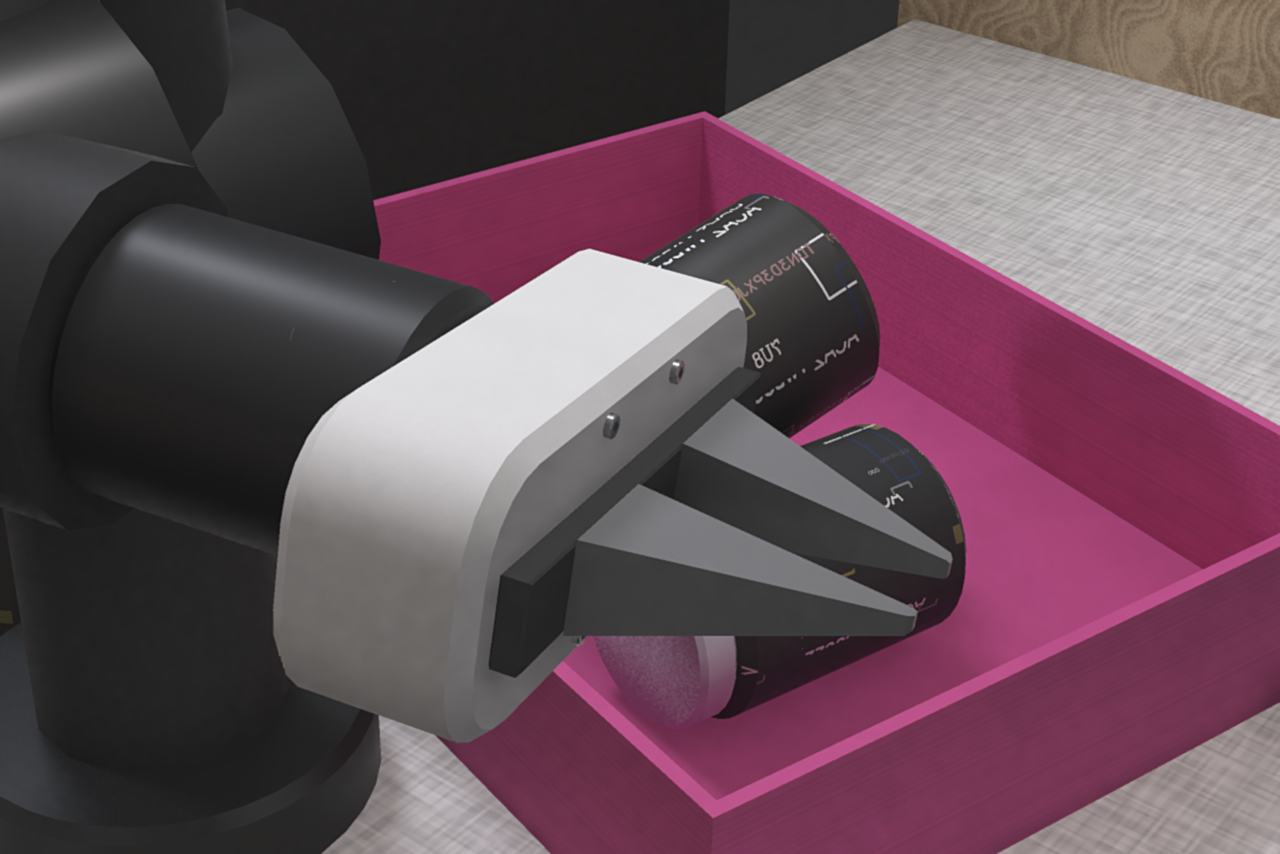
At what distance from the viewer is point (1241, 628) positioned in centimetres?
72.5

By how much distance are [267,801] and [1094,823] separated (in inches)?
10.61

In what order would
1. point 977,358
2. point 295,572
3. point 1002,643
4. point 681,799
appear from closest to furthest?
point 295,572, point 681,799, point 1002,643, point 977,358

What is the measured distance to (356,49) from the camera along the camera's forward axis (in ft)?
3.876

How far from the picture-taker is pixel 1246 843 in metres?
0.701

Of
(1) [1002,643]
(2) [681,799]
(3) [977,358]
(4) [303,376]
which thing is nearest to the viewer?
(4) [303,376]

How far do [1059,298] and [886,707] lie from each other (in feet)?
1.107

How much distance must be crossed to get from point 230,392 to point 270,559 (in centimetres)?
26.2

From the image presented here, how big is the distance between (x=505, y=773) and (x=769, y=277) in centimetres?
19.8

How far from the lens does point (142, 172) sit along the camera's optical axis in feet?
1.454

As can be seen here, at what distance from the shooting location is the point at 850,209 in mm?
945

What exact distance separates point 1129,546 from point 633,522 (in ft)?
1.603

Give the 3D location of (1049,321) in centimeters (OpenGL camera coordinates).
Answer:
(16.4, 4.2, -86.0)

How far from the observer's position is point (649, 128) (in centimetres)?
100.4

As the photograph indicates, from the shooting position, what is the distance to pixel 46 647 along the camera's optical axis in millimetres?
654

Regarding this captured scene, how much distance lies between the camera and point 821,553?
0.425 meters

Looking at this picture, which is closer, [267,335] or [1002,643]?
[267,335]

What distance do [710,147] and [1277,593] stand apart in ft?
1.284

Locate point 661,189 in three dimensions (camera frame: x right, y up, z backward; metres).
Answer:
(0.010, 0.113, -1.021)

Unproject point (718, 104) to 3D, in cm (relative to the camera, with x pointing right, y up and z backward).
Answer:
(5.5, 22.4, -149.0)

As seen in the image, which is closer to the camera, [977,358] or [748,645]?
[748,645]

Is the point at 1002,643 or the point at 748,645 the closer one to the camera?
the point at 748,645

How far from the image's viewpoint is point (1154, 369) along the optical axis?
0.820m
